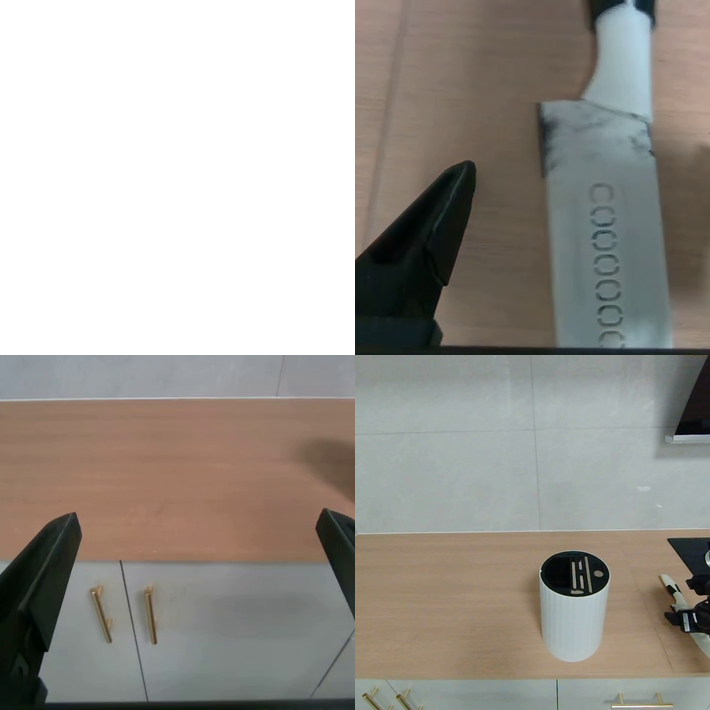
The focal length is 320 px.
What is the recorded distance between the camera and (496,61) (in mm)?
165

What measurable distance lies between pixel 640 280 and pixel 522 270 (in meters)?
0.048

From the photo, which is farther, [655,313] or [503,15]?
[503,15]

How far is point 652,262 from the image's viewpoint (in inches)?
4.72

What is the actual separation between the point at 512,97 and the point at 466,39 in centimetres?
4.0

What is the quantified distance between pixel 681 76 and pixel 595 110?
0.182 ft

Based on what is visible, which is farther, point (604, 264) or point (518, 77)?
point (518, 77)

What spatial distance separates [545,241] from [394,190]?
0.071 meters

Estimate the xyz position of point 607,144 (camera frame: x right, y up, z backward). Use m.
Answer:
(0.031, 0.013, -0.130)

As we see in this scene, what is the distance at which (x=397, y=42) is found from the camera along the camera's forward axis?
0.172m

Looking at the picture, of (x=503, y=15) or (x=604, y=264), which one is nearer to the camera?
(x=604, y=264)

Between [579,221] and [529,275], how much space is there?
32 mm

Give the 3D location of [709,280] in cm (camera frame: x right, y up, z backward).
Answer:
(7.6, -4.5, -12.9)

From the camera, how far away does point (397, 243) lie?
9.2 cm

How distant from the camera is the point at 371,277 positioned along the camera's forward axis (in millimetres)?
77

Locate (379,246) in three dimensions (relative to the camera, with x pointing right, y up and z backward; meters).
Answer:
(-0.039, -0.018, -0.089)

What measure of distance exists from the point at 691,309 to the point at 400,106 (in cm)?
16.1

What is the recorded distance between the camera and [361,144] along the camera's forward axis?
6.26 inches

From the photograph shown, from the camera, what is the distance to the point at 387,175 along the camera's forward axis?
0.154 metres

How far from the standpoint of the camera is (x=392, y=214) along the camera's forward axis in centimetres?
15.0

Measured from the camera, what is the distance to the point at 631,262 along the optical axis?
0.386 feet
